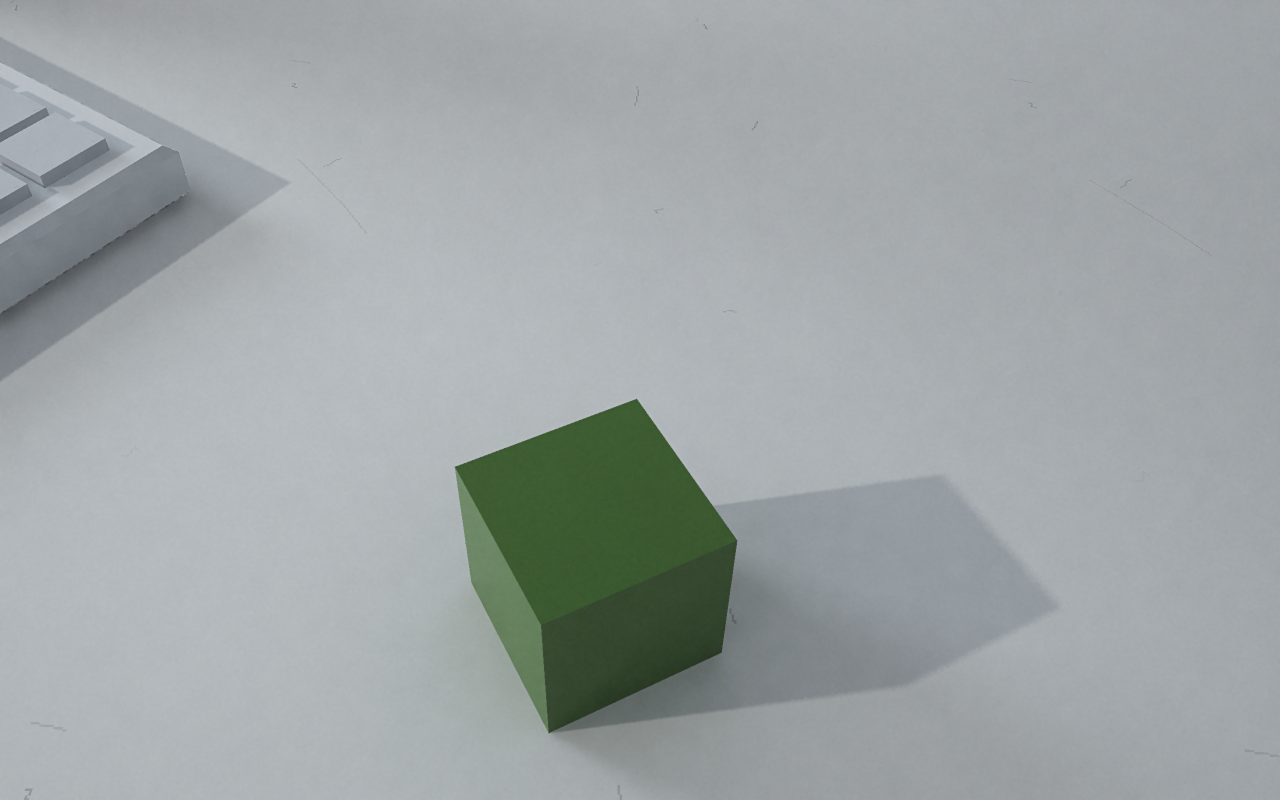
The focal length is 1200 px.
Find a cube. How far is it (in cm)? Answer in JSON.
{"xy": [596, 560], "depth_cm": 16.4}
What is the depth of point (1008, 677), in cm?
18.7
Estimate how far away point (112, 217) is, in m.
0.25
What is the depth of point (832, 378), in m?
0.23
